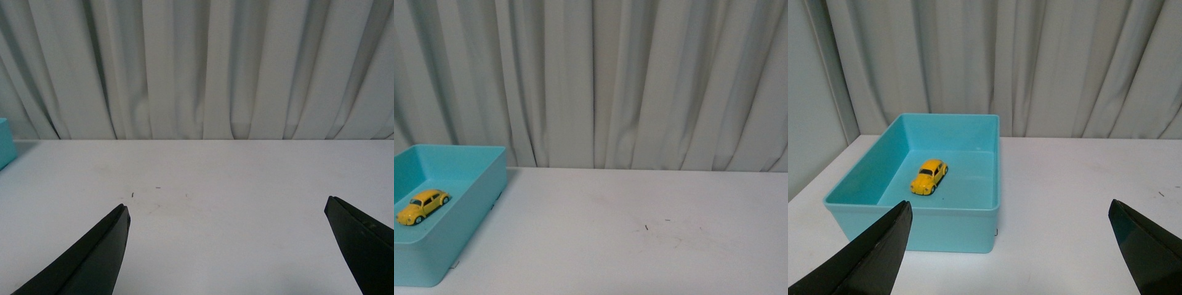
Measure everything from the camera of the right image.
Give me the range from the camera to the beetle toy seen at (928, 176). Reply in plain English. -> The scene depth at the beetle toy seen at (928, 176) is 472 mm.
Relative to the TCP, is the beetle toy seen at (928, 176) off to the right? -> No
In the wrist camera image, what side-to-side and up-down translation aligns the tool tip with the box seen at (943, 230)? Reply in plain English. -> Relative to where the gripper currently aims, the box seen at (943, 230) lies 68 mm left and 200 mm down.
